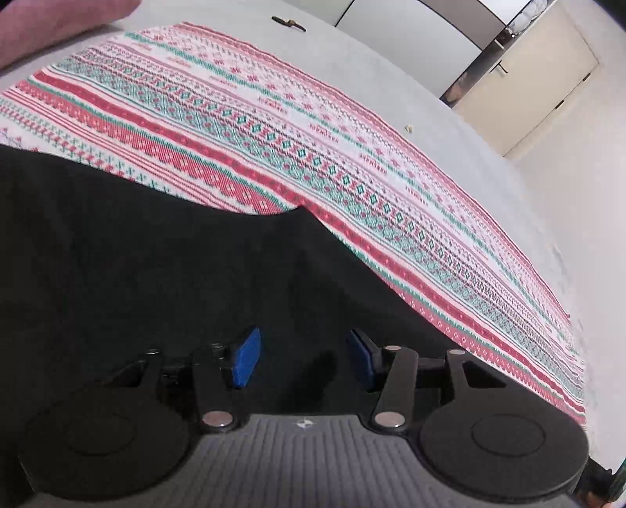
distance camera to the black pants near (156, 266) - 15 cm
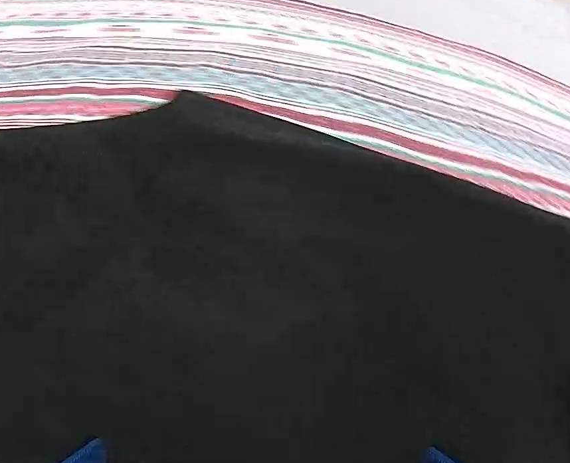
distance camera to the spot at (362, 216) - 23 cm
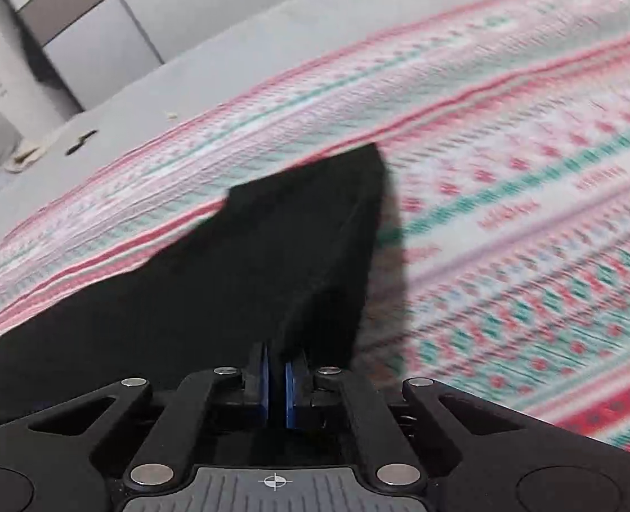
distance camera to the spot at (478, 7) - 46 cm
